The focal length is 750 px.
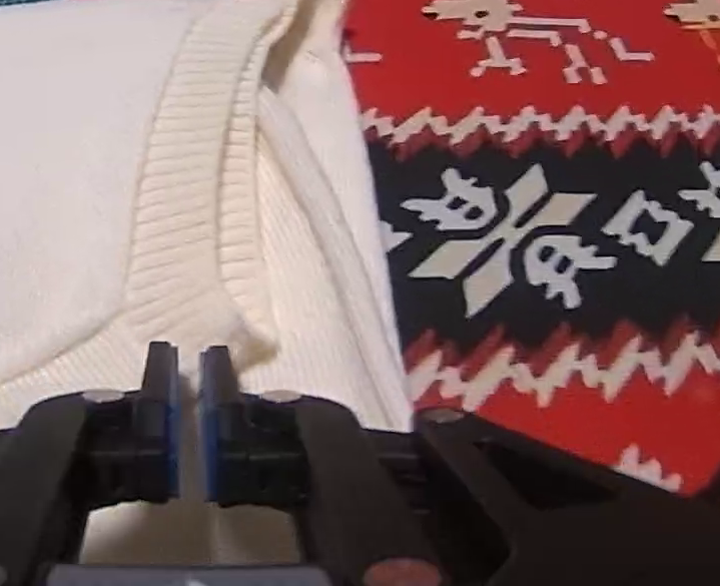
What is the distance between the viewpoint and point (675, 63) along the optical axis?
0.925 feet

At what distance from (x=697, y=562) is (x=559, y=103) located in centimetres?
22.6

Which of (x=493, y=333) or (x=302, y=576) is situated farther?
(x=493, y=333)

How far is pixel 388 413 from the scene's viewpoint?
160 millimetres

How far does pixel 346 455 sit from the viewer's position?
8.6cm

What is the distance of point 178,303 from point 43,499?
12.2cm

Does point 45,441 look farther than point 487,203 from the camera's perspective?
No

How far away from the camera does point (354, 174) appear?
0.742 feet

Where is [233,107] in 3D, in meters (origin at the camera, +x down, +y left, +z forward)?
(-0.059, 0.039, 0.228)

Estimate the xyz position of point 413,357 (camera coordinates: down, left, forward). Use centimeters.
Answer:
(1.7, -1.5, 20.0)

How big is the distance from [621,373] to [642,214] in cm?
6.1

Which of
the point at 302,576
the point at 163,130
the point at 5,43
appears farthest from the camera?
the point at 5,43

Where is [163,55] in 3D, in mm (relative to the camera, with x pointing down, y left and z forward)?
(-83, 68, 246)

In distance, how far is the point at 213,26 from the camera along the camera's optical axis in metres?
0.251

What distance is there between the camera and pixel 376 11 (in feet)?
0.974

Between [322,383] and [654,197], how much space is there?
0.137 m

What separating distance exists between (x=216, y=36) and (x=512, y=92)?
4.34 inches

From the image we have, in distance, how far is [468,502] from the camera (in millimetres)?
77

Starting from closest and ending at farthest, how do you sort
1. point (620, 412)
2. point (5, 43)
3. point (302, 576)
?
1. point (302, 576)
2. point (620, 412)
3. point (5, 43)

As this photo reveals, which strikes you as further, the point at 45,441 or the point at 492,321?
the point at 492,321

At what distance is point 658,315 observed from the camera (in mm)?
209

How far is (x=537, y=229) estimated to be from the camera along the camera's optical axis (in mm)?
227
